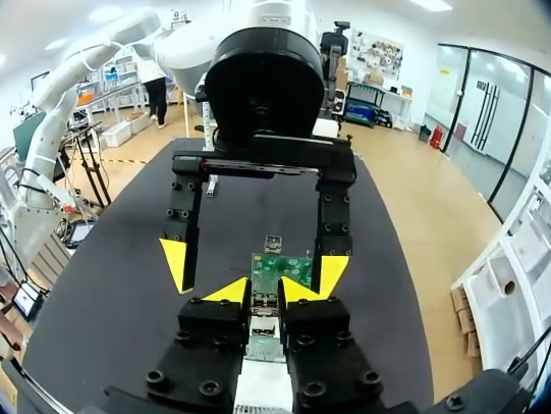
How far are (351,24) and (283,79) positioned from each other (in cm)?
457.7

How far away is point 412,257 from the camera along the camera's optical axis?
4.302ft

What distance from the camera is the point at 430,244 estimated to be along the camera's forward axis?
1416mm

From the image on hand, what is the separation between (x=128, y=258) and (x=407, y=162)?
3.111 metres

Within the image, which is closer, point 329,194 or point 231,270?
point 329,194

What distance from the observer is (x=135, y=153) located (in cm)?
220.5

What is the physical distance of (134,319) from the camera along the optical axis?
0.790 feet

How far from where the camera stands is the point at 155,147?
2.341m

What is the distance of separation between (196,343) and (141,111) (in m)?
4.048

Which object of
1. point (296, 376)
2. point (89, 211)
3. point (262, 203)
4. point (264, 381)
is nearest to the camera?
point (296, 376)

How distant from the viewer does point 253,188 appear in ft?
1.680

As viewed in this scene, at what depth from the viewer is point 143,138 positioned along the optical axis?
255.3 cm

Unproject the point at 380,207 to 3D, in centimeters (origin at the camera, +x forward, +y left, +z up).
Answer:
(50.0, -26.5, -0.2)

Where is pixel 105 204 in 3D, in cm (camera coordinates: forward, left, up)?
(144.2, 147.6, 1.2)

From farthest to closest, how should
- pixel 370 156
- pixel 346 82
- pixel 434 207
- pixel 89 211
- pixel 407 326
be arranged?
pixel 346 82, pixel 370 156, pixel 434 207, pixel 89 211, pixel 407 326

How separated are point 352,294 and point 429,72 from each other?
5.262 m

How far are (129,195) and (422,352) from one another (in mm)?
695

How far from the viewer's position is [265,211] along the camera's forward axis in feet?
1.493

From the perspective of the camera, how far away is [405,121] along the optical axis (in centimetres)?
372.5

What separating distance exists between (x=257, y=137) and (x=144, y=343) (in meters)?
0.308

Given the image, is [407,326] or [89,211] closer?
[407,326]

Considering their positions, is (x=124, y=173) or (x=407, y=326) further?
(x=124, y=173)

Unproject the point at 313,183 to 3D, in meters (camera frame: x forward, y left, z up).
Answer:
(0.550, -0.098, 0.062)
